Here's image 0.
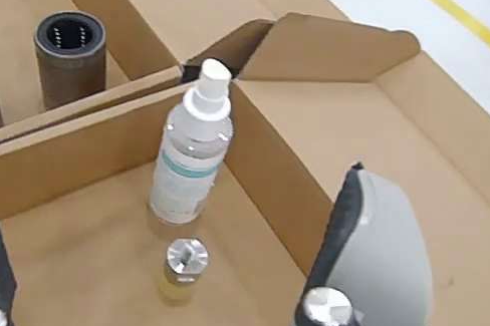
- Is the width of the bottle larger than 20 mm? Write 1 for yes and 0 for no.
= 1
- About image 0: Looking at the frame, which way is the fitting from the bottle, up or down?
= down
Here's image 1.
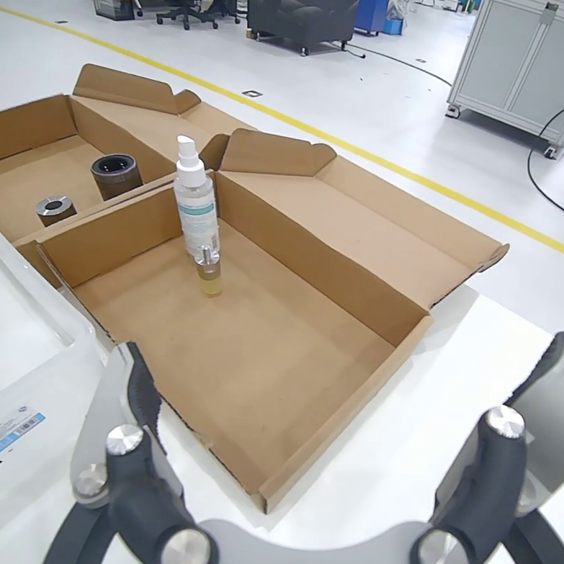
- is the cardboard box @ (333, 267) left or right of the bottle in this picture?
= right
